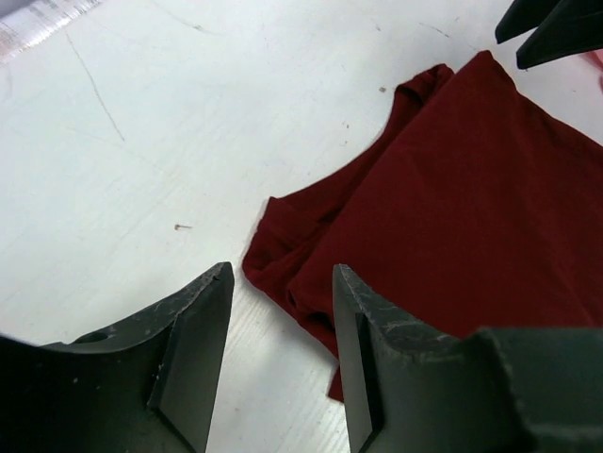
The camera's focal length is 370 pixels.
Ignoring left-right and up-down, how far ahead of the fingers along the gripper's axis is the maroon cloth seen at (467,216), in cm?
8.5 cm.

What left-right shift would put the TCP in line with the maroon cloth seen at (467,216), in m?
Right by 0.122 m.

